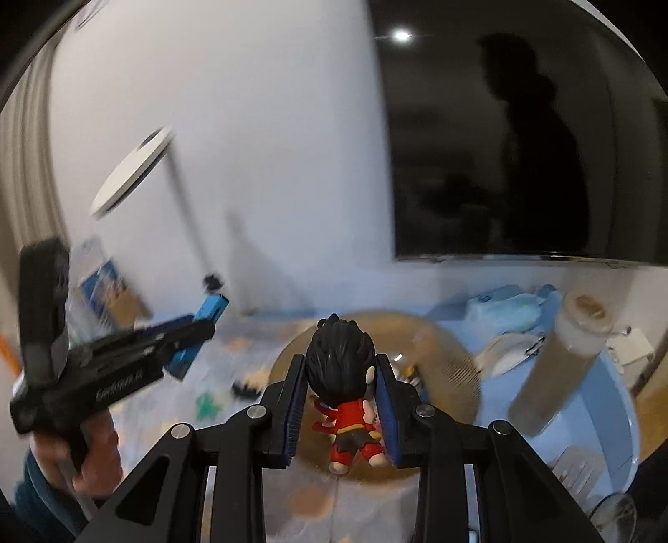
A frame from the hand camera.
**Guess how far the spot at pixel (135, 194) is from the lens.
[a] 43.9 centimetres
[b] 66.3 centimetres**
a

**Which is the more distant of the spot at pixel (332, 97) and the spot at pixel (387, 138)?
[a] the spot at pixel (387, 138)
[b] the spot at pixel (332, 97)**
b

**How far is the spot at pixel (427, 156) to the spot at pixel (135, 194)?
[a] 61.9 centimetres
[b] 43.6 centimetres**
a

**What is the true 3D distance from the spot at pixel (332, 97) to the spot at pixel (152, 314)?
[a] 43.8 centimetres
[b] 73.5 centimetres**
b

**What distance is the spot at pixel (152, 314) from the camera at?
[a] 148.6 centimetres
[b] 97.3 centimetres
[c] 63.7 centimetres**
c

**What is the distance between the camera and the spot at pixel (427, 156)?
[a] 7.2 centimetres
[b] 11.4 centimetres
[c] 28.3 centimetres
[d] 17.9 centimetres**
c

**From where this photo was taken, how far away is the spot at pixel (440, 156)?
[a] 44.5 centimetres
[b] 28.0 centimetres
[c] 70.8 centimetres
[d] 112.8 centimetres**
b

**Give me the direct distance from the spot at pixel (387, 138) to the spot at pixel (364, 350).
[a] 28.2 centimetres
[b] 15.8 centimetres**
a

